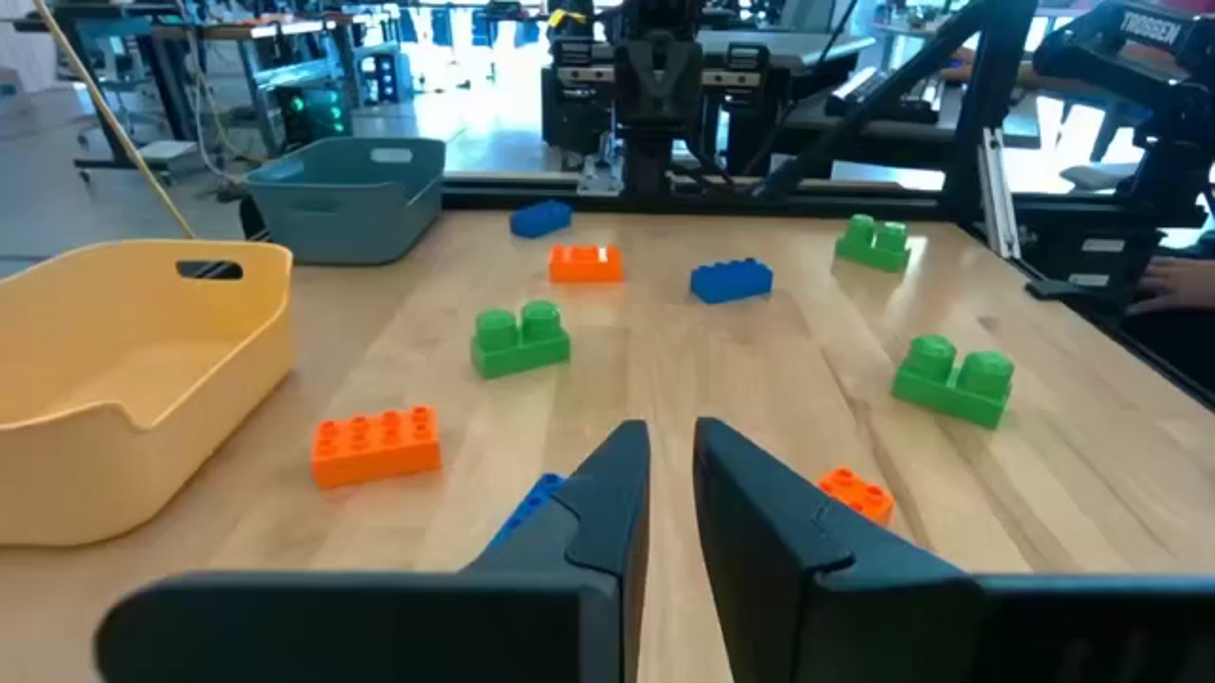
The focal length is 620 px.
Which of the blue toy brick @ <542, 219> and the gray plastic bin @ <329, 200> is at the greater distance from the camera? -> The blue toy brick
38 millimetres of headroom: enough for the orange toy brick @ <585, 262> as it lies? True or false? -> True
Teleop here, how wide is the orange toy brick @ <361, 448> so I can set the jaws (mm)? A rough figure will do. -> 35 millimetres
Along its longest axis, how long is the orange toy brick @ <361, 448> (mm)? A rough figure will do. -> 62 millimetres
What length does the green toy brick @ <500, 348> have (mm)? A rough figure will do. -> 62 millimetres
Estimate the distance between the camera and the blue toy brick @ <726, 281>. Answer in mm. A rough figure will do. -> 511 millimetres
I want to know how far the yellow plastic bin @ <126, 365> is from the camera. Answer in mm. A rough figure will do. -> 404 millimetres
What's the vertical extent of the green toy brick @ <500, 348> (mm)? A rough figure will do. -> 34 millimetres
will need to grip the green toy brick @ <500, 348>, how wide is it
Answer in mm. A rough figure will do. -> 37 millimetres
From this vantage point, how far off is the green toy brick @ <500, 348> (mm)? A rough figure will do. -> 409 millimetres
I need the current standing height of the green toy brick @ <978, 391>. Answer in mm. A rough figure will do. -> 33 millimetres
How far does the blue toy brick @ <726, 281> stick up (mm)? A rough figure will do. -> 23 millimetres
